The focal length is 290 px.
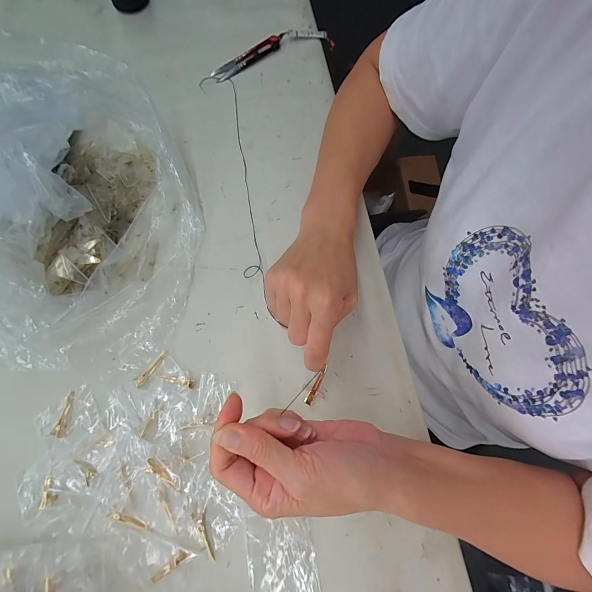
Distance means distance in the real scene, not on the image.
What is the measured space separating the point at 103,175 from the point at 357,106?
31.1 centimetres

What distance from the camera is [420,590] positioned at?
253 millimetres

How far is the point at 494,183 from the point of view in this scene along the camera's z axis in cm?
22.4

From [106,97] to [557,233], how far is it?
0.444 metres

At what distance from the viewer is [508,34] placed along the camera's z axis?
7.80 inches

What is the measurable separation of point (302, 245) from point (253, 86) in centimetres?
28.2

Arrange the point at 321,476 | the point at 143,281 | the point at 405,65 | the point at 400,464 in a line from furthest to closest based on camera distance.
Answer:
the point at 143,281 → the point at 405,65 → the point at 400,464 → the point at 321,476

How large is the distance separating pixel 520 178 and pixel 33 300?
437 millimetres

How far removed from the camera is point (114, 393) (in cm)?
29.7

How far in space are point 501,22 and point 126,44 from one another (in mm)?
515

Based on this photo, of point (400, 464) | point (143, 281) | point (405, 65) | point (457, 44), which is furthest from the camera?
point (143, 281)

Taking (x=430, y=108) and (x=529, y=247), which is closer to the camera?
(x=529, y=247)

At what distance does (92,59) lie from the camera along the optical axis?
297mm

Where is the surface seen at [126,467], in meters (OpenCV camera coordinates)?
(-0.161, 0.163, 0.275)

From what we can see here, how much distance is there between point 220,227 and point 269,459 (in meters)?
0.259

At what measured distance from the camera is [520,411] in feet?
0.729

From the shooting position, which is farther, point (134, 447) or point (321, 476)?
point (134, 447)

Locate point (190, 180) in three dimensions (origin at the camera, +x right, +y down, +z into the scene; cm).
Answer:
(-12.8, -14.1, 35.3)

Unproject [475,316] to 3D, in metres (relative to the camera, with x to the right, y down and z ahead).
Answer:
(0.163, 0.019, 0.264)

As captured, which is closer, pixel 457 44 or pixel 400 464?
pixel 400 464

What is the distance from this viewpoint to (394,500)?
0.620 feet

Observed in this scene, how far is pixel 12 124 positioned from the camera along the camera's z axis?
321 millimetres

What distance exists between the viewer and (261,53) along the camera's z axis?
41.5 centimetres
